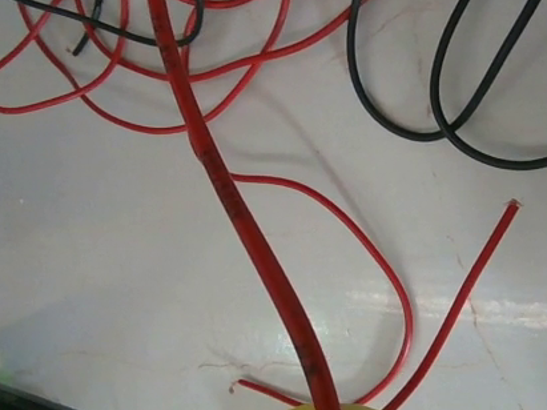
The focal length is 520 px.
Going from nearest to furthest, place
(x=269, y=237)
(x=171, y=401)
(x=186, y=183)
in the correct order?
(x=269, y=237)
(x=186, y=183)
(x=171, y=401)

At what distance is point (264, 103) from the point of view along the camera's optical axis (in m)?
0.23

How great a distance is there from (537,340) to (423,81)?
0.10m

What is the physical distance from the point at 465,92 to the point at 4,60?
0.947 feet

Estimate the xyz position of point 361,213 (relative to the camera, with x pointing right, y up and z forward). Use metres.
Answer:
(0.036, -0.004, 0.213)

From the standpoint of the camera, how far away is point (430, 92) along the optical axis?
17.7 centimetres

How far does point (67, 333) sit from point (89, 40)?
21.0 cm

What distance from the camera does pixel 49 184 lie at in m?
0.35

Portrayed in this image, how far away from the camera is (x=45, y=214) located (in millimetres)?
364

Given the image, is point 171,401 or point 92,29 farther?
point 171,401

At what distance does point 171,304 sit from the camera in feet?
1.00

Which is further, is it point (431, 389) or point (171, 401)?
point (171, 401)

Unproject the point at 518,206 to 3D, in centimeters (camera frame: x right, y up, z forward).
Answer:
(8.4, 0.0, 17.3)

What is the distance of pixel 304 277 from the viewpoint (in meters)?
0.24

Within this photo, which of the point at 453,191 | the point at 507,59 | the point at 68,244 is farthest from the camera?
the point at 68,244

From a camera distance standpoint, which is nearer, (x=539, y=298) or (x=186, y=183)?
(x=539, y=298)

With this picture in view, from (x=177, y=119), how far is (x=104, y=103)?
5.6 cm

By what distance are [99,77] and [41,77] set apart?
59 mm

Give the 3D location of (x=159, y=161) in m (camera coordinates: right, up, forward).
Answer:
(-0.058, 0.022, 0.282)

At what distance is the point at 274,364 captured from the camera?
0.26m

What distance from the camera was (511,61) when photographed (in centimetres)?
16.5

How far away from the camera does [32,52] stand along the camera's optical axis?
32.7 centimetres
